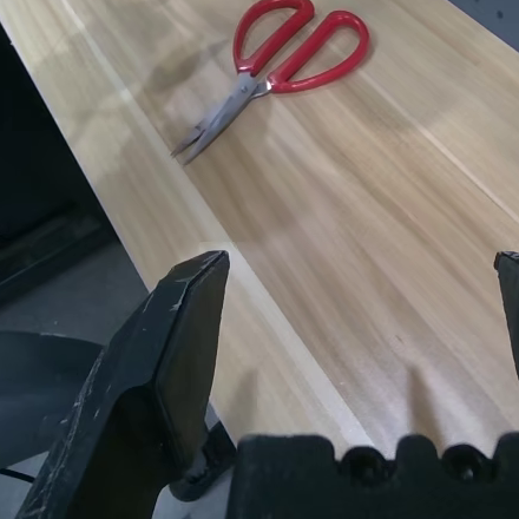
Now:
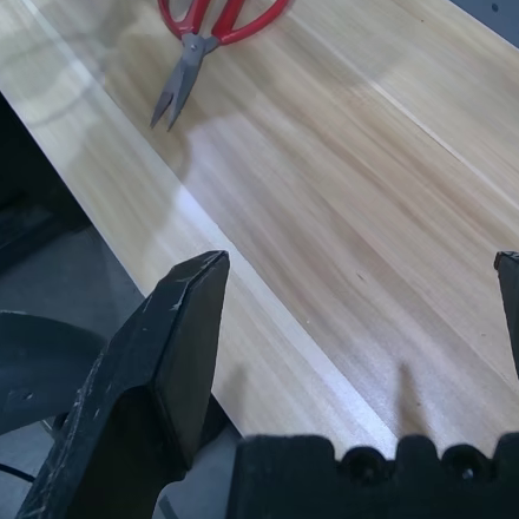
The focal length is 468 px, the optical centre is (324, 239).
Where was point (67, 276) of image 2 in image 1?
[110, 286]
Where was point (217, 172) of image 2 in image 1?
[259, 217]
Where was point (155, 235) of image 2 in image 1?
hidden
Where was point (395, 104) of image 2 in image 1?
[445, 152]
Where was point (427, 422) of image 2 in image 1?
hidden
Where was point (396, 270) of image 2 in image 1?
[438, 333]
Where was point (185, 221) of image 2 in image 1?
hidden
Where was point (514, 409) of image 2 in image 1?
out of view
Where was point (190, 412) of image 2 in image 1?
on the gripper
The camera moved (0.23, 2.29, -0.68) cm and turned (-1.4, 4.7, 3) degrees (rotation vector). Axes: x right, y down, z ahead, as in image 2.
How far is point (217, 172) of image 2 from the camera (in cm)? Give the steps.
Same point in image 1: (259, 217)
Lens distortion: small
With the camera's turn undone = (259, 217) rotated by (1.4, -4.7, -3) degrees = (218, 210)
Disparity in y = 210 − 172 = 38 px
Pixels from centre = 210 − 239 = -29 px
Depth = (focal length × move down − pixels from centre × move ahead) ÷ disparity = (468 × 2.29 − (-29) × (-0.68)) ÷ 38 = (1071.72 − 19.72) ÷ 38 = 1052 ÷ 38 = 27.7 cm
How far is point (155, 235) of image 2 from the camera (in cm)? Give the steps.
Same point in image 1: hidden, so can't triangulate
Depth by eye ≈ 26.0 cm
